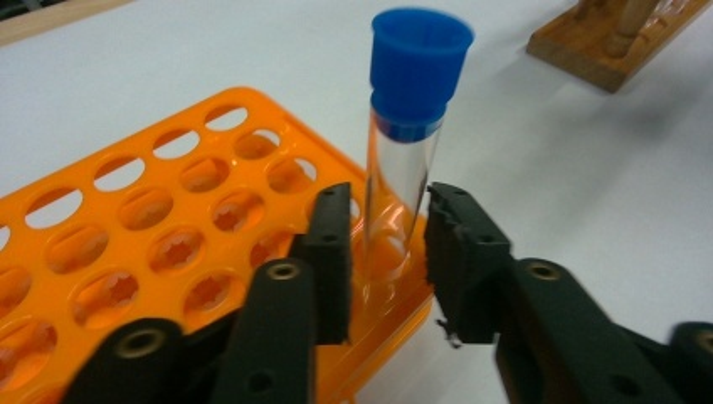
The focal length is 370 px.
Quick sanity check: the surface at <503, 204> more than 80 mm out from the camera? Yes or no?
yes
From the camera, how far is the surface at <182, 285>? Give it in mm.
107 mm
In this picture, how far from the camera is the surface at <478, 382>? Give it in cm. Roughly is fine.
13 cm
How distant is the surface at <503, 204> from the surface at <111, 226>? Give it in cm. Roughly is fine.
17 cm
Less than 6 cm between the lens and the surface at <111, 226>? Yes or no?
no
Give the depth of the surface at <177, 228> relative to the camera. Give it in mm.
119 mm
